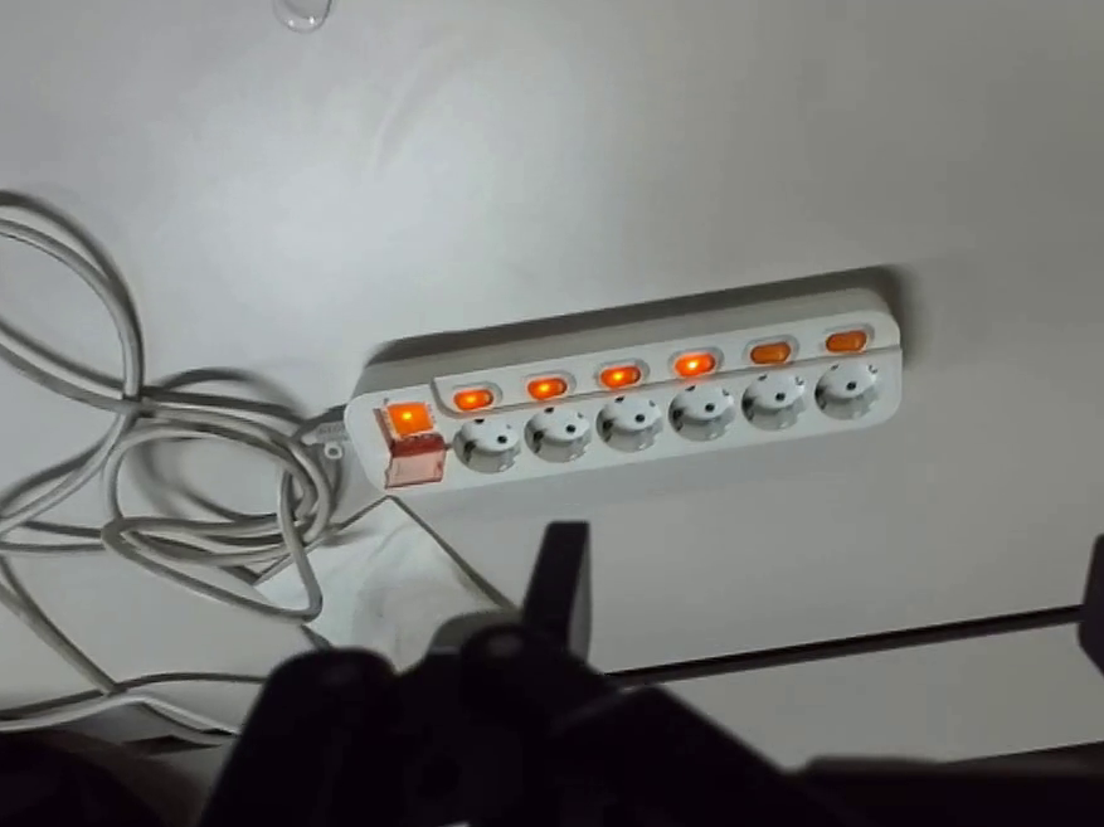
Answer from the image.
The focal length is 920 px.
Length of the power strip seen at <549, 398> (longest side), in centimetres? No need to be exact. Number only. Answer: 31
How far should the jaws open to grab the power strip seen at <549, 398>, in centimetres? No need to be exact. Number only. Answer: 9
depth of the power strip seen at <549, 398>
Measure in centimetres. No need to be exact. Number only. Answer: 52
